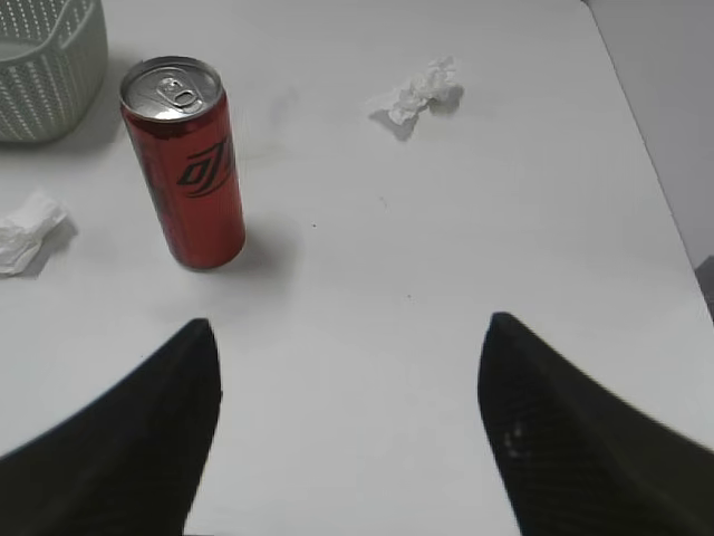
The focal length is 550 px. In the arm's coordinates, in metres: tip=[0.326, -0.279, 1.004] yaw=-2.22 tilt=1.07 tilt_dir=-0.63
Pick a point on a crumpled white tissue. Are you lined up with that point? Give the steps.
Crumpled white tissue: pixel (28, 229)
Going straight down, the gripper lands: below the picture
Gap right in the picture ≈ -0.226 m
Gap up in the picture ≈ 0.191 m
Picture right, in the arm's axes = (cos(yaw), sin(yaw)) = (cos(-2.22), sin(-2.22)) = (-0.605, -0.797)
Picture up, in the arm's axes = (-sin(yaw), cos(yaw)) = (0.797, -0.605)
Move = gap right · picture right + gap up · picture up = -0.226 · (-0.605, -0.797) + 0.191 · (0.797, -0.605) = (0.289, 0.065) m
New position = tip + move = (0.326, -0.279) + (0.289, 0.065) = (0.615, -0.214) m
Distance to move = √(0.289² + 0.065²) = 0.296 m
Lined up (within 0.02 m)? 0.296 ≥ 0.02, so no
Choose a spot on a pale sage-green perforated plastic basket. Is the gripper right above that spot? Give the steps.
Pale sage-green perforated plastic basket: pixel (50, 67)
Going straight down, the gripper lands: below the picture
Gap right in the picture ≈ -0.221 m
Gap up in the picture ≈ 0.301 m
Picture right, in the arm's axes = (cos(yaw), sin(yaw)) = (cos(-2.22), sin(-2.22)) = (-0.605, -0.797)
Picture up, in the arm's axes = (-sin(yaw), cos(yaw)) = (0.797, -0.605)
Move = gap right · picture right + gap up · picture up = -0.221 · (-0.605, -0.797) + 0.301 · (0.797, -0.605) = (0.374, -0.006) m
New position = tip + move = (0.326, -0.279) + (0.374, -0.006) = (0.700, -0.285) m
Distance to move = √(0.374² + (-0.006)²) = 0.374 m
Lined up (within 0.02 m)? 0.374 ≥ 0.02, so no
